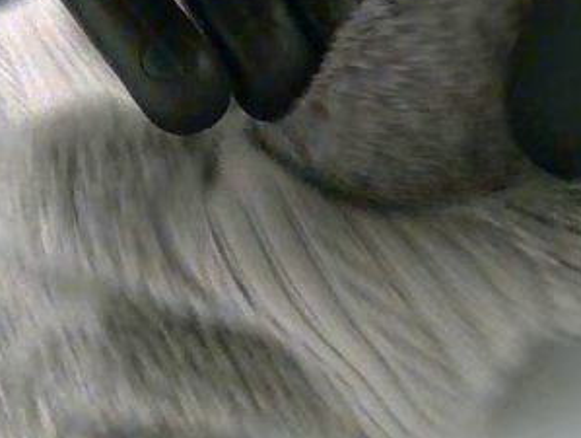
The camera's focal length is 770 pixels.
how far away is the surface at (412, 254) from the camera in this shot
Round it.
About 12 centimeters
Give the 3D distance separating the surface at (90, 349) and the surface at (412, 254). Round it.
About 5 centimeters
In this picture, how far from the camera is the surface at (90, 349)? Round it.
About 13 centimeters
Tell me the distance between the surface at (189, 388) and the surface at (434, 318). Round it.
About 4 centimeters
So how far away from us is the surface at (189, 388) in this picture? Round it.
About 13 centimeters
